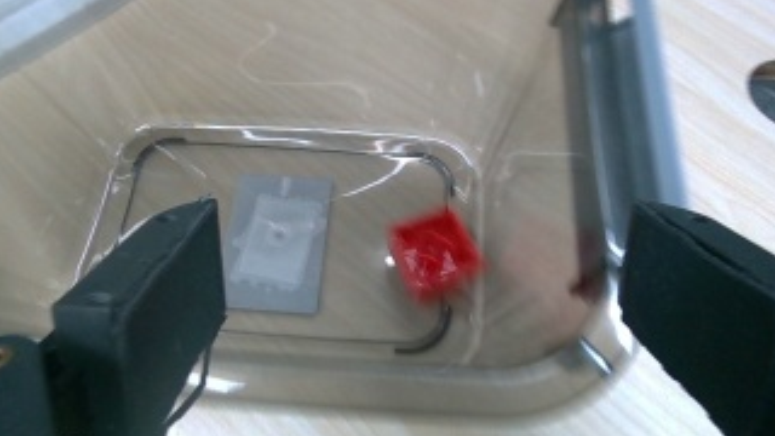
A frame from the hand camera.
Is the small red cube located at (434, 250) thinner than 90 mm across? Answer: yes
Left or right: which way does the small red cube located at (434, 250) travel to reach the box located at (589, 59) in this shot? Answer: right
camera-relative depth of the small red cube located at (434, 250) versus the box located at (589, 59): farther or closer? Answer: farther
Which direction in the image, down or up, should the small red cube located at (434, 250) be moved toward the box located at (589, 59)? Answer: up
